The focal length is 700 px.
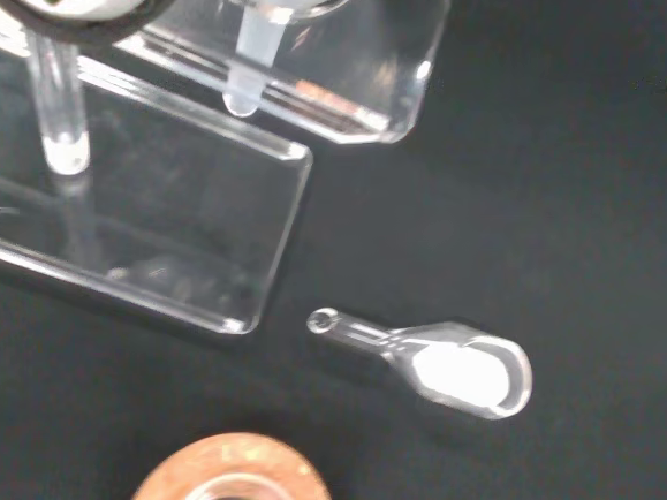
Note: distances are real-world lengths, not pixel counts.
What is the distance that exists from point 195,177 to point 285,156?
0.146ft

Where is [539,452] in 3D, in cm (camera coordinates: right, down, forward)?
(9.7, 9.5, 33.0)

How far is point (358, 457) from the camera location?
0.305m

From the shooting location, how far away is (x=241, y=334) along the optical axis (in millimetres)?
306

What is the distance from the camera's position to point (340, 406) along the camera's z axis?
12.17 inches

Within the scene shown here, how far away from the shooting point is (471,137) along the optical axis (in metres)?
0.371

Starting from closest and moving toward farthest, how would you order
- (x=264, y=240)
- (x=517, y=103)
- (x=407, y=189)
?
1. (x=264, y=240)
2. (x=407, y=189)
3. (x=517, y=103)

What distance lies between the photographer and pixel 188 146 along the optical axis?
1.063 feet

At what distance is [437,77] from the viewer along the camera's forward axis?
376mm

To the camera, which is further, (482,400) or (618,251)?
(618,251)

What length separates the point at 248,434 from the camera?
0.268m

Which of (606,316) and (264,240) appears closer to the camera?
(264,240)

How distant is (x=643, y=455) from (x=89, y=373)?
26.2 cm

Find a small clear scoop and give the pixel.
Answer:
[448, 368]

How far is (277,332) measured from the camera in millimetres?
311

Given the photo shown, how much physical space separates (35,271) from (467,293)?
19.5 cm

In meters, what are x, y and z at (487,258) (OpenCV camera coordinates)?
(0.077, 0.004, 0.353)
